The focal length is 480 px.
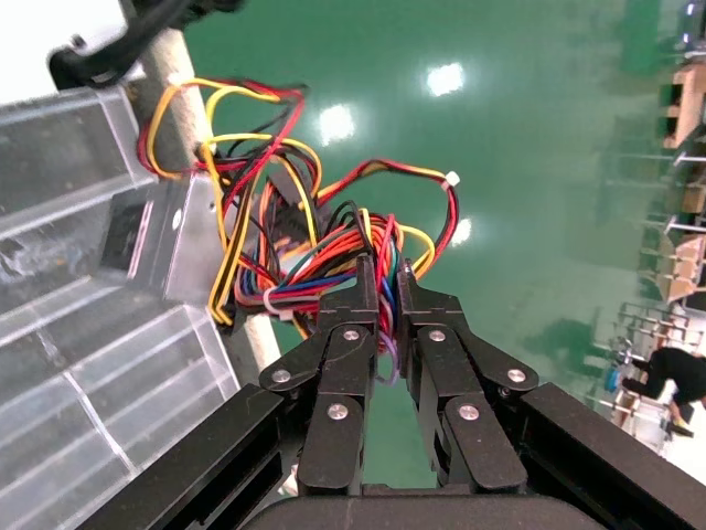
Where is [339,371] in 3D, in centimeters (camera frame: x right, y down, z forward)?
(-0.3, 2.2, 10.1)

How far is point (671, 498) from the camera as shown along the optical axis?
72 millimetres

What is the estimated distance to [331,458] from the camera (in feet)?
0.254

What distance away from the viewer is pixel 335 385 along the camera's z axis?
0.096 metres

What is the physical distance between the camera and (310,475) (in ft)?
0.244

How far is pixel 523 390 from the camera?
0.317ft

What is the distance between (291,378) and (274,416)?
0.010 metres

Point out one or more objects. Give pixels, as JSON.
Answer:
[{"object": "grey box", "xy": [177, 237]}]

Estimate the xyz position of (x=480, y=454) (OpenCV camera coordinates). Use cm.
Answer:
(2.1, 3.1, 7.8)

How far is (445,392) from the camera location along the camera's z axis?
0.307 feet

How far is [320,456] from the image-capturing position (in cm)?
7.8

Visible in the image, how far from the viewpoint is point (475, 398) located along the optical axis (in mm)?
91
